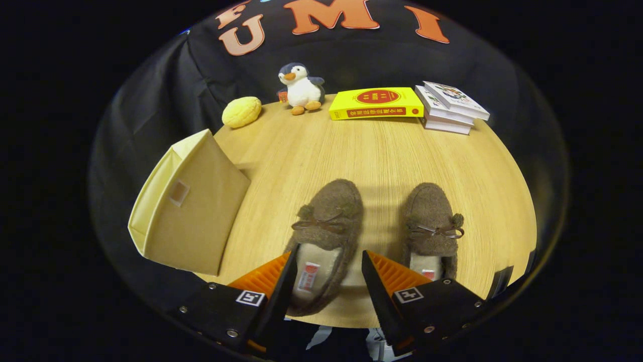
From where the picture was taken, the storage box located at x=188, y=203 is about 19.2 cm away.
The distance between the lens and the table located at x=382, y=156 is 33.6 cm.
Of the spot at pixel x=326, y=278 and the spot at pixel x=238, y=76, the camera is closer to the spot at pixel x=326, y=278.
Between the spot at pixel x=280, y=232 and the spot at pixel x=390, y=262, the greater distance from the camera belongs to the spot at pixel x=280, y=232.
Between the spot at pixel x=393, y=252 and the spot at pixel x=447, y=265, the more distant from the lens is the spot at pixel x=393, y=252.
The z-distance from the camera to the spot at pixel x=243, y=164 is 42.2 cm.
